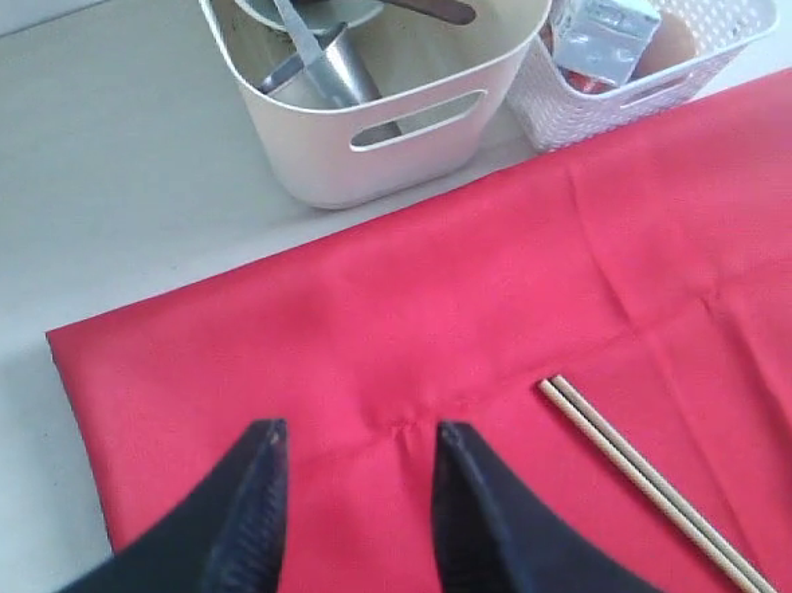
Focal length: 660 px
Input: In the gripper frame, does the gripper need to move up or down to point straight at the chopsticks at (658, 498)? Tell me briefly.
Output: It's down in the gripper's frame.
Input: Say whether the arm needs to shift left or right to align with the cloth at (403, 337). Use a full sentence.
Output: To bring the tool in line with the cloth at (403, 337), nudge it right.
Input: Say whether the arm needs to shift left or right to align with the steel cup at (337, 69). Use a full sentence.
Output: To bring the tool in line with the steel cup at (337, 69), nudge it left.
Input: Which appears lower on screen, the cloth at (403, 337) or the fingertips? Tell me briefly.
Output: In the photo, the fingertips appear lower than the cloth at (403, 337).
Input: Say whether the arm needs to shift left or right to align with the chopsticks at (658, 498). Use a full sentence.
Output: To bring the tool in line with the chopsticks at (658, 498), nudge it right.
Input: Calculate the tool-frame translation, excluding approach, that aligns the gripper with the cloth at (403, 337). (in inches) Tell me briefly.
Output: You'd move 1.1 in right and 4.2 in down.
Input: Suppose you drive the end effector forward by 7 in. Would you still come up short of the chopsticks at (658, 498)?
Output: Yep.
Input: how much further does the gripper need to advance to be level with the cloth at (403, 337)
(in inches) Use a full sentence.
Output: The gripper's remaining advance to be level with the cloth at (403, 337) is 11.5 in.
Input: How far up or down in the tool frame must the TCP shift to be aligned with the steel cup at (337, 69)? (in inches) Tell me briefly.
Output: Move 2.3 in up.
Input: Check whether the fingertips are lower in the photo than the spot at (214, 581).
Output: Nope.
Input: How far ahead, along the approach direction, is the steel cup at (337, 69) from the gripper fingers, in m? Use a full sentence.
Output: Only counting the approach direction, the steel cup at (337, 69) is forward of the fingertip plane by 0.321 m.
